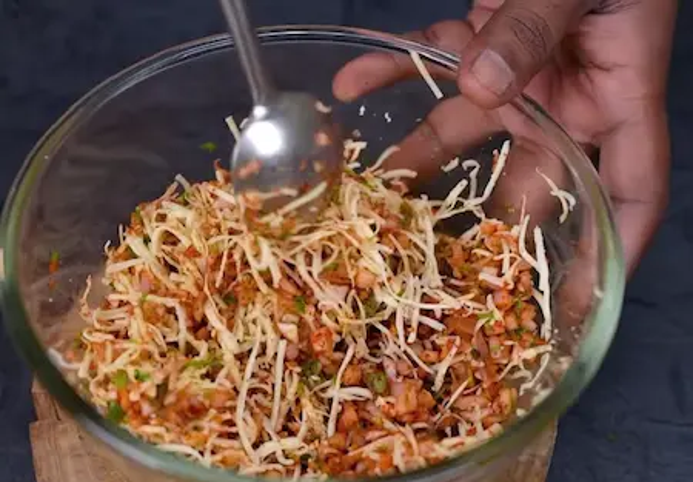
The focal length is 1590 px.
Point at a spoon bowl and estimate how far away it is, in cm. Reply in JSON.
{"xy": [287, 150], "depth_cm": 53.8}
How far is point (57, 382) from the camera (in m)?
0.507
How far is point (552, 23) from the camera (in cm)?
57.5
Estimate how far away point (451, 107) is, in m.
0.600
